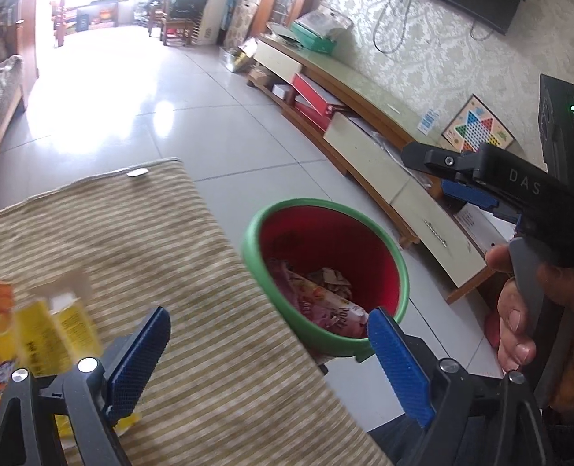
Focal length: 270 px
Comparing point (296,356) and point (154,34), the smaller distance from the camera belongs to point (296,356).
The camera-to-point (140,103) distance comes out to 122 cm.
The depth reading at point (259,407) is 19 cm.
